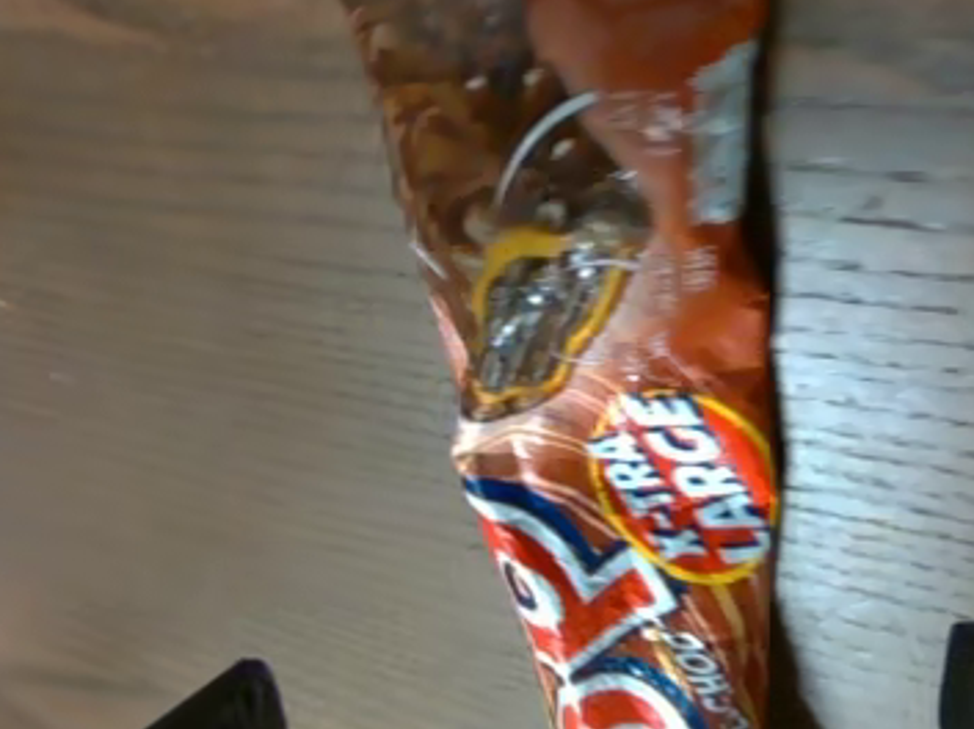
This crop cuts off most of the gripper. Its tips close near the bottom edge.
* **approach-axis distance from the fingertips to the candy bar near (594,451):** 1 inch
